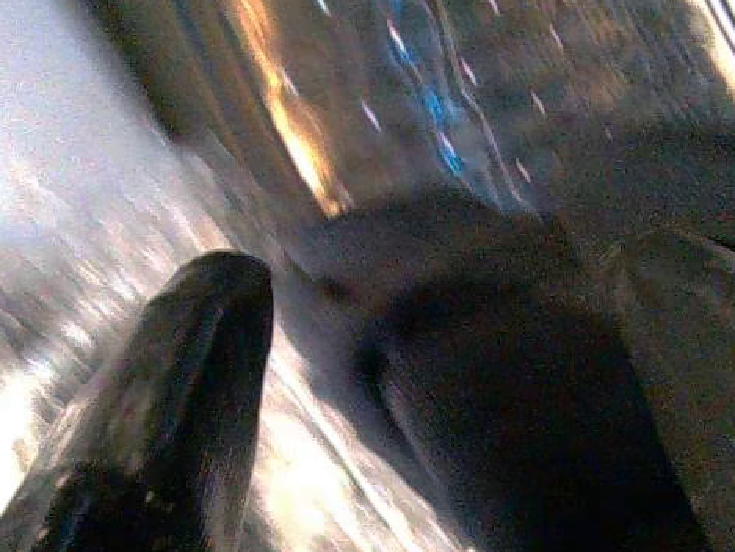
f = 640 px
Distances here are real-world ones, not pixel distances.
the spot at x=268, y=348 ↔ the spot at x=144, y=69 distance: 7 in.
the spot at x=237, y=141 camera depth: 10 in.
the spot at x=724, y=427-the spot at x=268, y=348 closer to camera: The spot at x=724, y=427.
